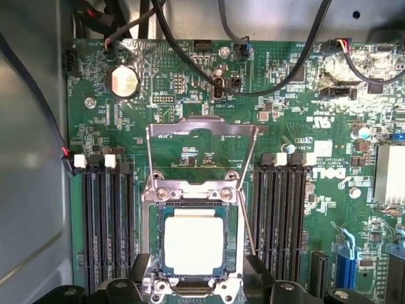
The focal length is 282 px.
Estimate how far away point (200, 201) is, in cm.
20.2
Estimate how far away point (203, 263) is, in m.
0.204
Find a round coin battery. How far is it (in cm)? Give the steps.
Location: (124, 80)
Opposite edges: (124, 66), (124, 99)
Apparent span = 99 - 66 = 33 px
Actual span ≈ 2.2 cm
Distance = focal length * actual span / apparent span = 282 * 2.2 / 33 = 18.8 cm
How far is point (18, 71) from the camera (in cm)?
14.0
